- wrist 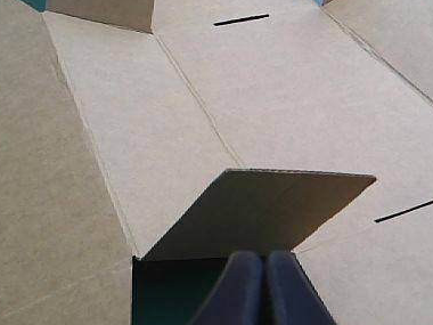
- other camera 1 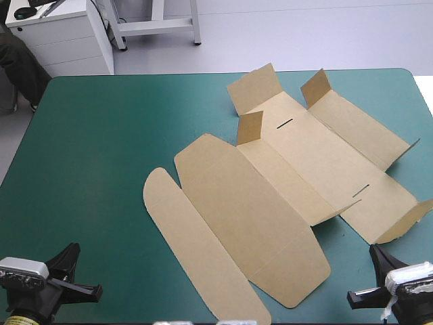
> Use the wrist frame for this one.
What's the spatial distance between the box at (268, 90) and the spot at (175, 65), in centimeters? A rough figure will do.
8 centimeters
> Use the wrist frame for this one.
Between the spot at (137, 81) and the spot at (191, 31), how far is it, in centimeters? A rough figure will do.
10 centimeters
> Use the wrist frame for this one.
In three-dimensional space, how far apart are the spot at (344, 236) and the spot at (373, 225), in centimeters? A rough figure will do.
2 centimeters
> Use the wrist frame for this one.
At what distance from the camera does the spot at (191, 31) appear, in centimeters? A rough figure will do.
52 centimeters
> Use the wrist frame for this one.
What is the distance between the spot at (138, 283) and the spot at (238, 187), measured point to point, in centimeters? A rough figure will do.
10 centimeters
